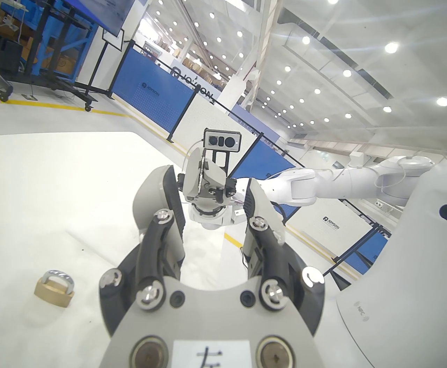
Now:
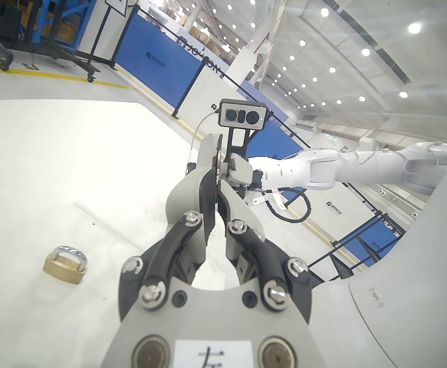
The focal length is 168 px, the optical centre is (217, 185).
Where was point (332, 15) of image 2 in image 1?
[314, 42]
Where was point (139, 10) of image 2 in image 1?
[134, 45]
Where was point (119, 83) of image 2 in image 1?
[116, 111]
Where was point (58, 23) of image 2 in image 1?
[57, 57]
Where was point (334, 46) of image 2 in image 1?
[317, 70]
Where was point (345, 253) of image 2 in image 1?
[347, 268]
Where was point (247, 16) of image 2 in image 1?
[235, 47]
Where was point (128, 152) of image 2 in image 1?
[120, 179]
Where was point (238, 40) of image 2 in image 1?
[228, 69]
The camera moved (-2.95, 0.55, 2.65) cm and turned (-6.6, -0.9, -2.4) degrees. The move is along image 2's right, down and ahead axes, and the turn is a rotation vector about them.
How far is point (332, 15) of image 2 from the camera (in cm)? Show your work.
In image 1: (314, 42)
Lens distortion: too large to triangulate
Depth by eye ~ 310.3 cm
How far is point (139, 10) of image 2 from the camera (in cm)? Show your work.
In image 1: (134, 45)
Lens distortion: too large to triangulate
Depth by eye ~ 271.9 cm
